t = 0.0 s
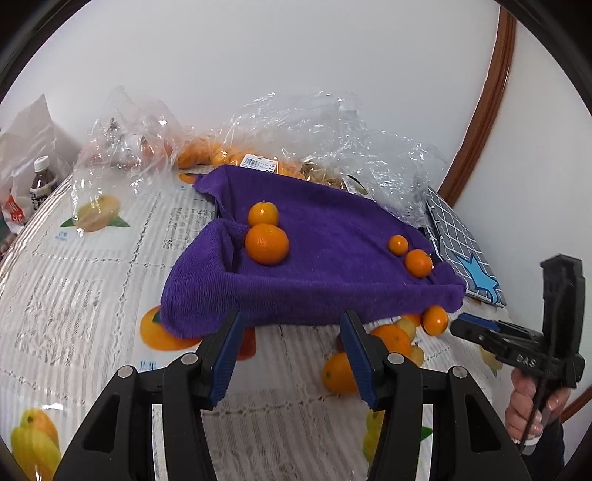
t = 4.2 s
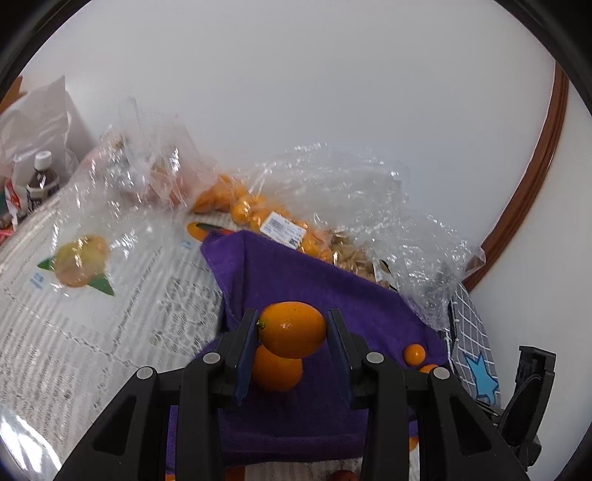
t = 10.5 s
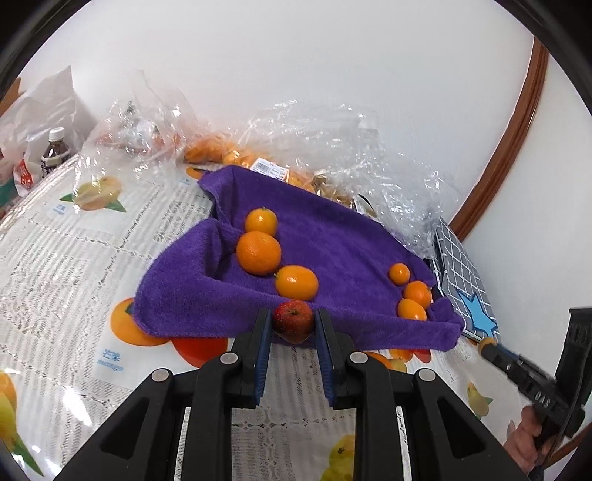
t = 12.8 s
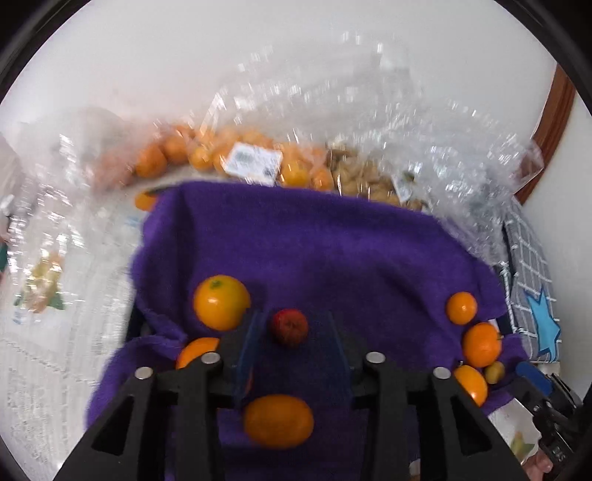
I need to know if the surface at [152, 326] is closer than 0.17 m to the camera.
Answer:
Yes
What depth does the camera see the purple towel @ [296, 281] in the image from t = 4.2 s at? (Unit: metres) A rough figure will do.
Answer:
0.27
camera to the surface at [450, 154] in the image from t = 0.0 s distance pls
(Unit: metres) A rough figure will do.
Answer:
0.57
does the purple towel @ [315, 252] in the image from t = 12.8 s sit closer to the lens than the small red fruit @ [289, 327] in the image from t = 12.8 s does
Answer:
No
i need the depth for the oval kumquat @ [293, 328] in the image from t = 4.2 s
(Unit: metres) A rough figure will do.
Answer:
0.11
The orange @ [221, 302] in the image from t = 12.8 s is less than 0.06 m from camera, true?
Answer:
No
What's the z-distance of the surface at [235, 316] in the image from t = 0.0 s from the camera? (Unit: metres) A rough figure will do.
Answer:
0.10
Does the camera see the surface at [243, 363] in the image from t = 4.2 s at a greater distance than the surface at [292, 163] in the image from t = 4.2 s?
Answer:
No
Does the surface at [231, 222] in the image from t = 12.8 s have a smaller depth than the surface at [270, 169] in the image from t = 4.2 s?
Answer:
Yes
